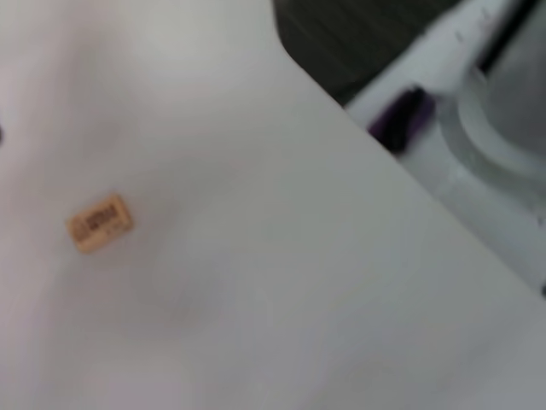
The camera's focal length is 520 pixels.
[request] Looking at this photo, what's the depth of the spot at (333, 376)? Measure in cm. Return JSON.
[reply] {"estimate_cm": 26.9}
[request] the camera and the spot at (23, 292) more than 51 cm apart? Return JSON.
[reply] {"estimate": false}
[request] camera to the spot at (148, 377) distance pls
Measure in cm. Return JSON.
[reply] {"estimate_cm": 28.0}
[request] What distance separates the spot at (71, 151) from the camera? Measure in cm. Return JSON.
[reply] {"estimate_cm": 30.9}
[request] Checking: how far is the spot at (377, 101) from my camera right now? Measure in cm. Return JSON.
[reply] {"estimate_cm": 75.0}
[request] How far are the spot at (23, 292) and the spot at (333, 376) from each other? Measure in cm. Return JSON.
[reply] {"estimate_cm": 17.8}
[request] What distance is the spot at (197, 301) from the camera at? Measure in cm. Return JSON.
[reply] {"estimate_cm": 28.4}
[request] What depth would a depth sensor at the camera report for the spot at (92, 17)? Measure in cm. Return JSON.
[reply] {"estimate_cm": 32.6}
